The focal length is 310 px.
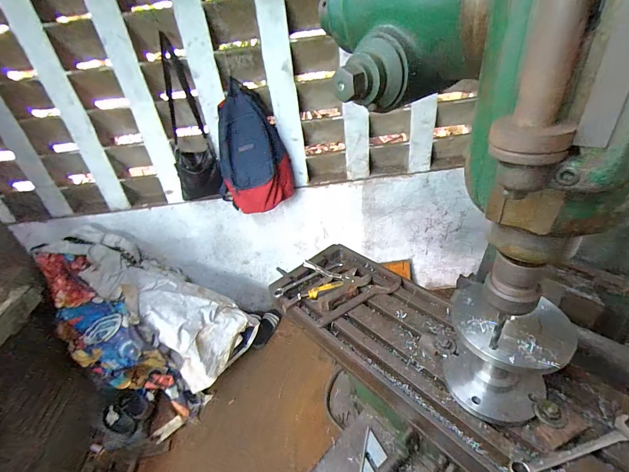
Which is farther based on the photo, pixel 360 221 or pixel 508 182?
pixel 360 221

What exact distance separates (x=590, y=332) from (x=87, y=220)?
80.01 inches

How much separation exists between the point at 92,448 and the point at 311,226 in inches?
55.89

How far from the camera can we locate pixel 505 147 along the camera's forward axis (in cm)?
22.1

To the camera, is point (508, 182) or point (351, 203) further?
point (351, 203)

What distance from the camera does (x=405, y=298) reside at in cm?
76.9

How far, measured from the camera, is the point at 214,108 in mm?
1483

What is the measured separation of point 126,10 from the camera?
1323 mm

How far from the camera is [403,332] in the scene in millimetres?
688

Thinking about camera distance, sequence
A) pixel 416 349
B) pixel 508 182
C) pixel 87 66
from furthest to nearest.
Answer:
pixel 87 66 → pixel 416 349 → pixel 508 182

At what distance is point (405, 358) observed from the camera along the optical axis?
63.9cm

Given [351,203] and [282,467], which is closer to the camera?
[282,467]

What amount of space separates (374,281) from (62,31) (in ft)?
6.653

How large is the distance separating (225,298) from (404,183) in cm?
111.2

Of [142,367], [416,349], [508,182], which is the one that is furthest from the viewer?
[142,367]

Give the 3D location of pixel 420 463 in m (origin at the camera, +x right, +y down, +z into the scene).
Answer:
(0.211, 0.453, 0.627)

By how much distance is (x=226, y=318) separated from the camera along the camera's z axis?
5.203 ft

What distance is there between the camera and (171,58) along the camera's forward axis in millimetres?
1336

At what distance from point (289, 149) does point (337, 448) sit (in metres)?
1.208

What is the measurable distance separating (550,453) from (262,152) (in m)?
1.288

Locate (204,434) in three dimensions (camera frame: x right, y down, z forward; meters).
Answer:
(-0.526, 0.947, 1.502)

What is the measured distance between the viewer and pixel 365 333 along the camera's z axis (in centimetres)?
70.1

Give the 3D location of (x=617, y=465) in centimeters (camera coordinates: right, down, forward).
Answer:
(43.9, 33.3, 45.6)
